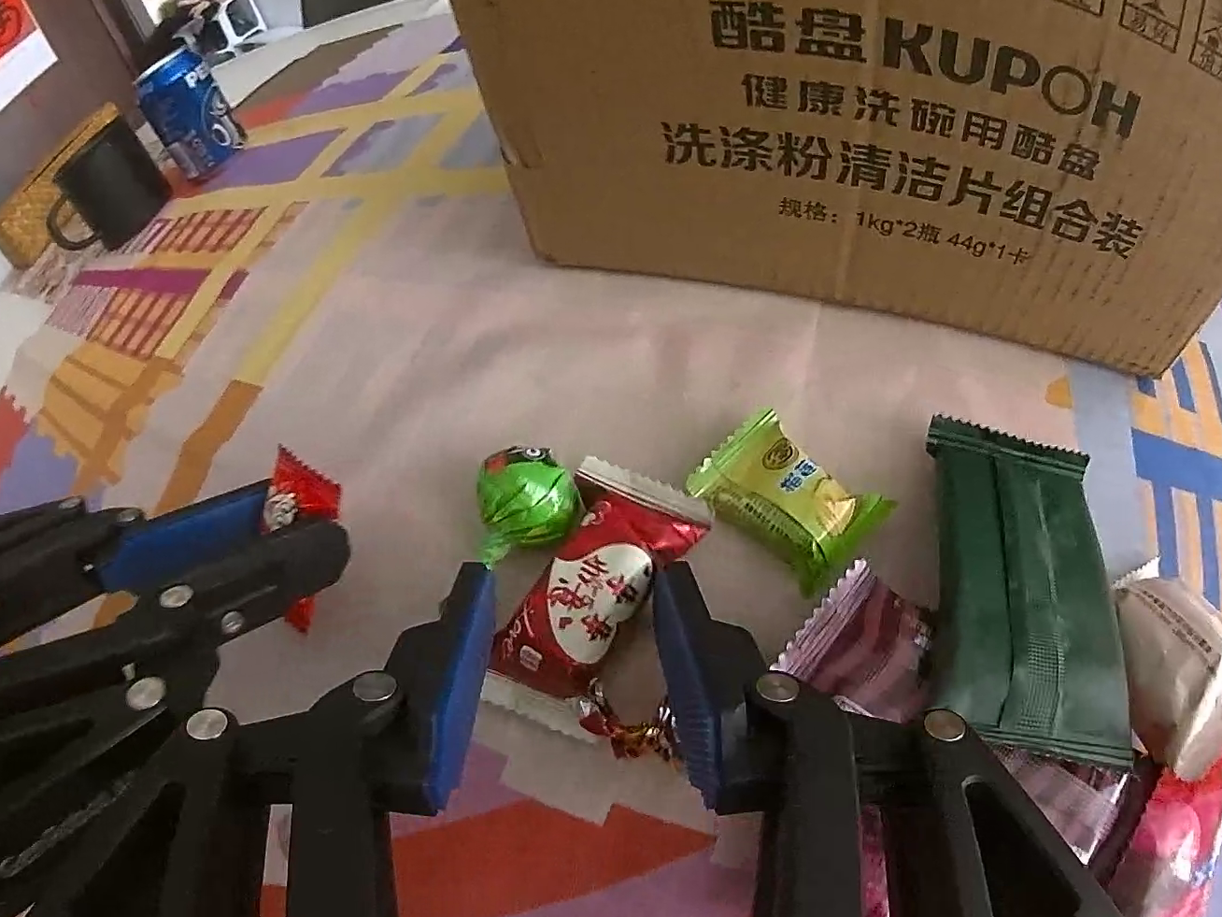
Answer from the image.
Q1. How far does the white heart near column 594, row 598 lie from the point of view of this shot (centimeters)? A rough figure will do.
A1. 11 cm.

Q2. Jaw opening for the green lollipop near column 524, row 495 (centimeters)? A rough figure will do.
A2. 2 cm.

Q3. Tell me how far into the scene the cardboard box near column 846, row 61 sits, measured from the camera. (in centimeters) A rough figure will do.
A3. 10 cm.

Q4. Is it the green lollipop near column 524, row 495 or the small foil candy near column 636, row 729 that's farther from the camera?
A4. The green lollipop.

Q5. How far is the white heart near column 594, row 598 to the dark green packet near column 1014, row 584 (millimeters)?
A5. 88 mm.

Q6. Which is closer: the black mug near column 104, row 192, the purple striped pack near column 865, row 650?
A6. The purple striped pack.

